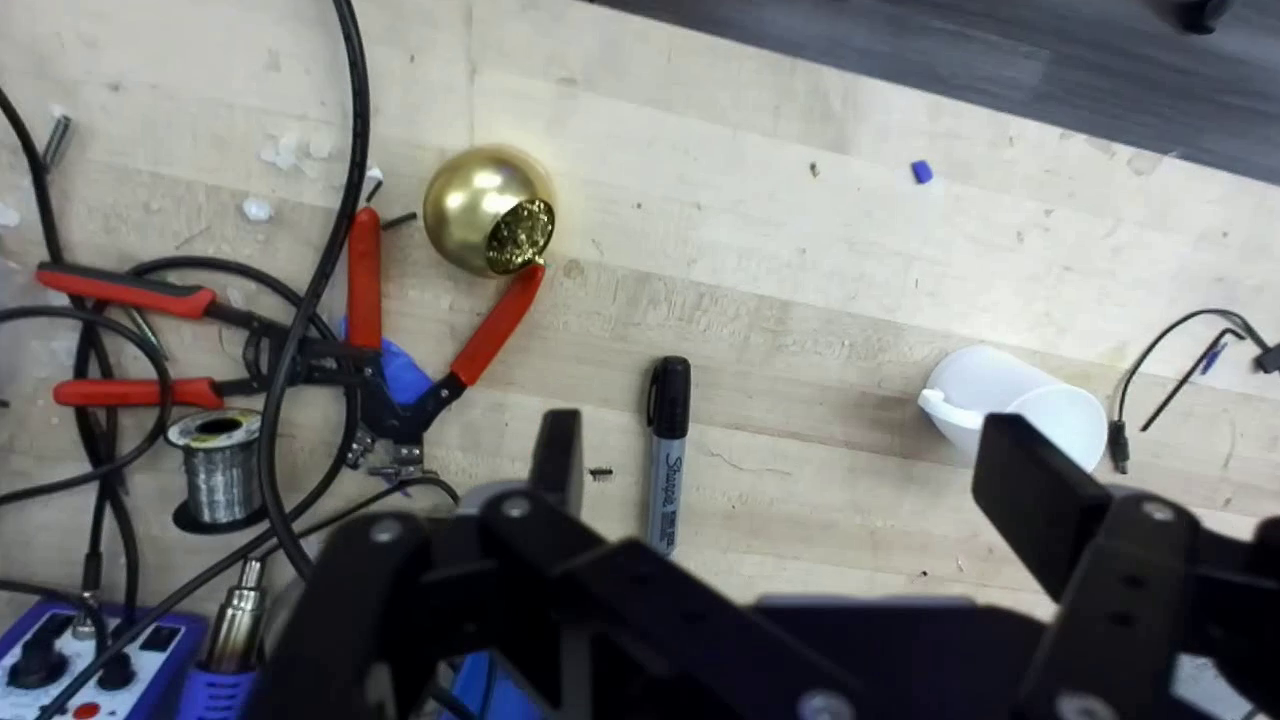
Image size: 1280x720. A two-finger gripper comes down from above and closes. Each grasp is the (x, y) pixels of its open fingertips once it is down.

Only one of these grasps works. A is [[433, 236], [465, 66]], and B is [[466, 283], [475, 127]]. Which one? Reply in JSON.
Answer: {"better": "B", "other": "finger_hits_object"}

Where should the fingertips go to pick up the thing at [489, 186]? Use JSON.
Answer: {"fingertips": [[482, 287], [494, 127]]}

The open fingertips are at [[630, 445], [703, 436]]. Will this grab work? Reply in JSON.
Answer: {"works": true}

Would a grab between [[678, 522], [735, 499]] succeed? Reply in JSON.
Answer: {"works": false, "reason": "finger_hits_object"}

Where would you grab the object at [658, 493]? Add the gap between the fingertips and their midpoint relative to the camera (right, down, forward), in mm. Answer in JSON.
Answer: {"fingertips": [[635, 452], [697, 449]], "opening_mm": 41, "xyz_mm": [15, 58, 478]}

